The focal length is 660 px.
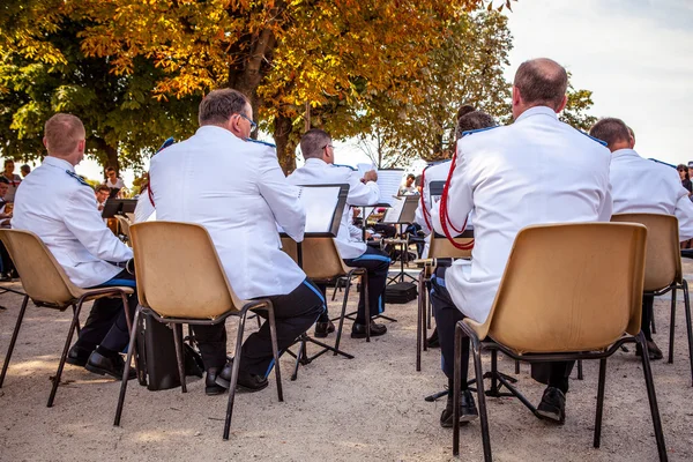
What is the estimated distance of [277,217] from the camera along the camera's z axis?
3885mm

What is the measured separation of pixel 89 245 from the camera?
4.19 m

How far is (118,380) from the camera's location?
4473mm

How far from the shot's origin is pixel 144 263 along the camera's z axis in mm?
3523

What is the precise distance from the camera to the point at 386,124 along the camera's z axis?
62.4 feet

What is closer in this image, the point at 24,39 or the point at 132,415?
the point at 132,415

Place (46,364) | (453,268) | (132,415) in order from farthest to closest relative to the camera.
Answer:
(46,364) > (132,415) > (453,268)

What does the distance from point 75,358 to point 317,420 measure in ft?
6.83

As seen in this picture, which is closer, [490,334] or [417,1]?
[490,334]

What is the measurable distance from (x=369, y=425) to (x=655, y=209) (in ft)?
8.72

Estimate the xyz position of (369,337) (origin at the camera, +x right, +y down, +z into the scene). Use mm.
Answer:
(195, 923, 5723)

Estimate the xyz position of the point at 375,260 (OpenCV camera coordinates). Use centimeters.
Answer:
(26, 26, 592)

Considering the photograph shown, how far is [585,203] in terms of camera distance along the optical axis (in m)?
2.77

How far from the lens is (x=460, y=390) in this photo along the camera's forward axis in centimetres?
308

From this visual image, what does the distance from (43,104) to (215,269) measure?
18249 mm

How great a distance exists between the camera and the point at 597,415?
3.19 metres

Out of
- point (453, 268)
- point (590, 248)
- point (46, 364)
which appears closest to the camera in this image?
point (590, 248)

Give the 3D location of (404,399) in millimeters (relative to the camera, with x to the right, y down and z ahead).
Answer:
(352, 1015, 4000)

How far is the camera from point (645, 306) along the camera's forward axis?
16.3ft

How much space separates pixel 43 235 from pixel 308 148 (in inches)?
95.6

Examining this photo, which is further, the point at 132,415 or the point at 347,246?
the point at 347,246

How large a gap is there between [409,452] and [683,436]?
55.2 inches

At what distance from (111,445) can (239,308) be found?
0.92m
